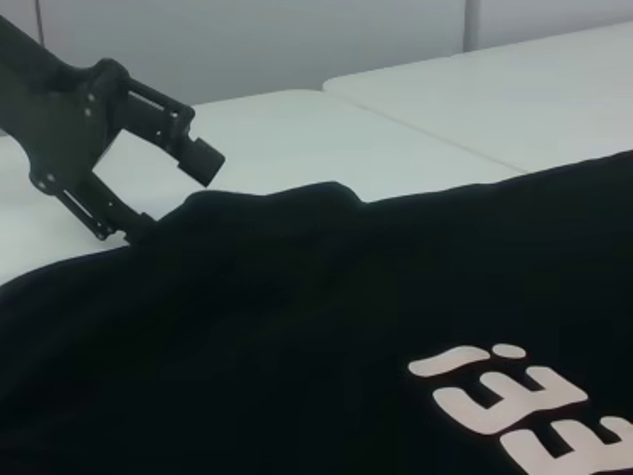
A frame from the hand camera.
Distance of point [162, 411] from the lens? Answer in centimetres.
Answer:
approximately 40.2 centimetres
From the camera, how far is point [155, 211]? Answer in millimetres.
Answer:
approximately 612 millimetres
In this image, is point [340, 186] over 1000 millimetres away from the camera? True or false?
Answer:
false
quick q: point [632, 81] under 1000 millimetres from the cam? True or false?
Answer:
true
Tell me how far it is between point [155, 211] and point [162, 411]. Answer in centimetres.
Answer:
approximately 23.0 centimetres
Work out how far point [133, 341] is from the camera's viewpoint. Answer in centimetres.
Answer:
approximately 45.1 centimetres
